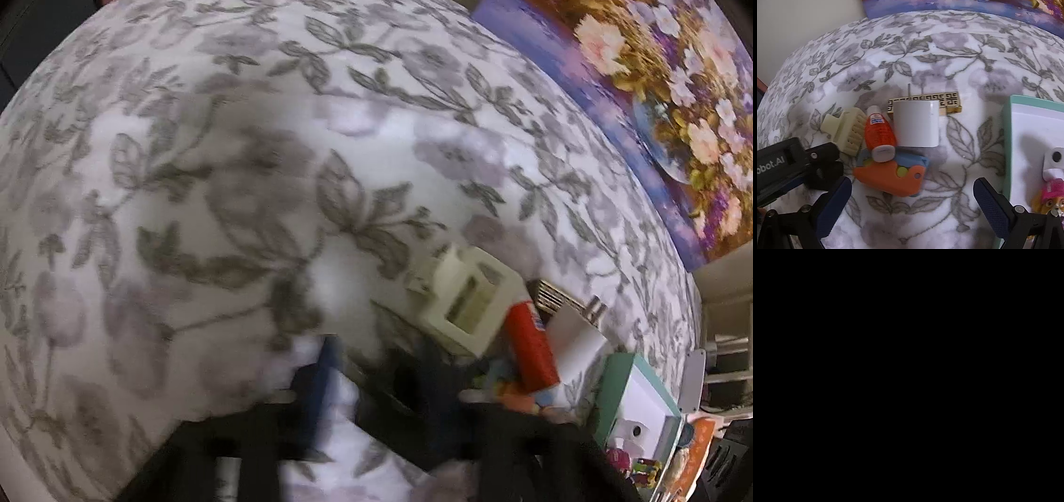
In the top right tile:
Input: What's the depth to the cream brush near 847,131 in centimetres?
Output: 14.6cm
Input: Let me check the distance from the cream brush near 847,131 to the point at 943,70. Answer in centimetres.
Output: 14.2cm
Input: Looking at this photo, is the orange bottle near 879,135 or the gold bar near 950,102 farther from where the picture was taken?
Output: the gold bar
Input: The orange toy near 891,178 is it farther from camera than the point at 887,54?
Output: no
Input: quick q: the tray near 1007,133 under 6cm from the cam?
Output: no
